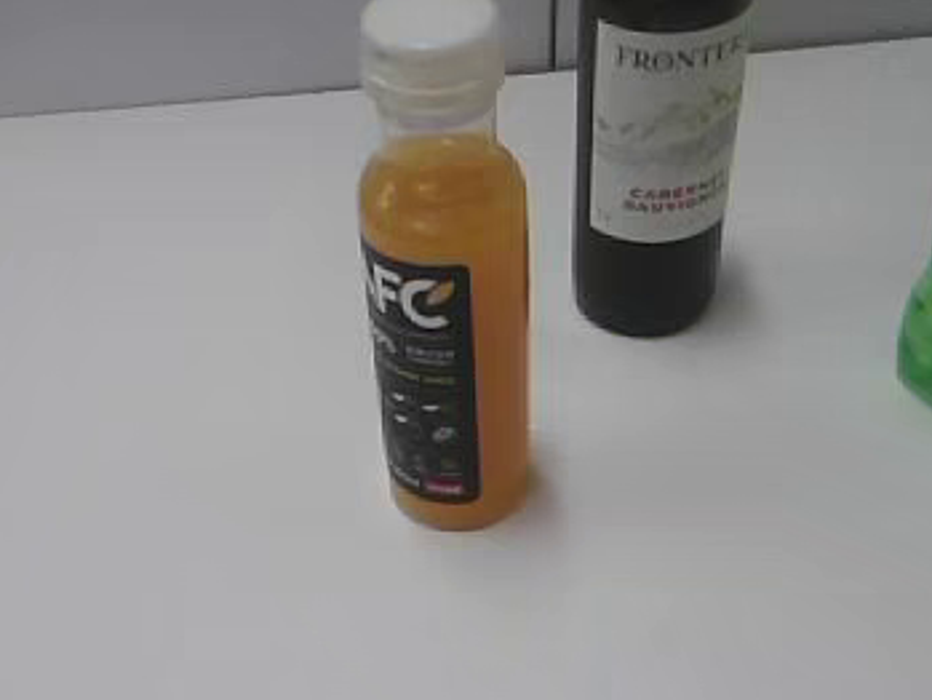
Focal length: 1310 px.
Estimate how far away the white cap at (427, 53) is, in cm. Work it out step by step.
Actual span: about 3.7 cm
Endpoints: (361, 53), (503, 53)
Span in the image = 503 - 361 = 142 px
Depth = focal length * actual span / span in the image = 1310 * 3.7 / 142 = 34.1 cm
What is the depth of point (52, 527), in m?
0.48
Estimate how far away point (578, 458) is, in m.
0.50
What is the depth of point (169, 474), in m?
0.50
